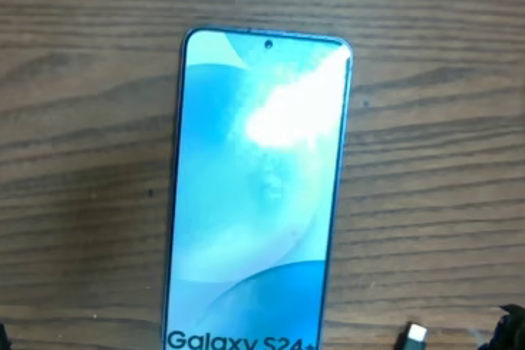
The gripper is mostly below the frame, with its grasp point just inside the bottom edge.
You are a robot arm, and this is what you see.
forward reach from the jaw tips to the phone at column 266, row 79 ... 0.134m
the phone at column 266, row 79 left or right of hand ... right
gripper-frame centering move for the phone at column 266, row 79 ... right 0.013m; up 0.023m
